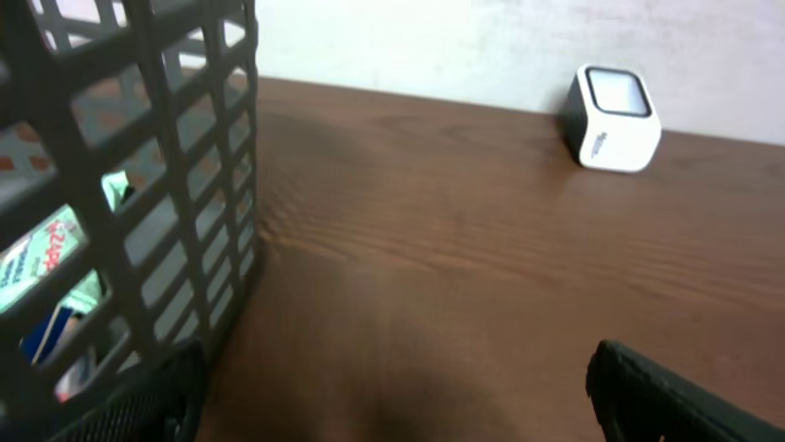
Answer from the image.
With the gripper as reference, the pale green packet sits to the left.
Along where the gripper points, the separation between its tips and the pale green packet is 4.8 inches.
